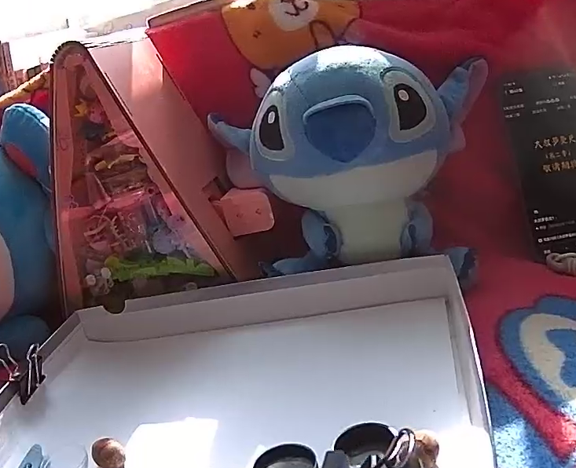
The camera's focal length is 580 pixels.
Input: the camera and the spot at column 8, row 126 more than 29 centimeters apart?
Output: Yes.
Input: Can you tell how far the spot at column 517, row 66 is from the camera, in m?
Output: About 0.463 meters.
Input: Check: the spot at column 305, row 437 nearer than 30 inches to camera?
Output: Yes.
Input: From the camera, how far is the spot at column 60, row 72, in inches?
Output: About 16.6 inches.
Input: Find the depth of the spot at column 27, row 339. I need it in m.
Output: About 0.484 meters.
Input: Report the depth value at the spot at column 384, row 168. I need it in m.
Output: About 0.403 meters.
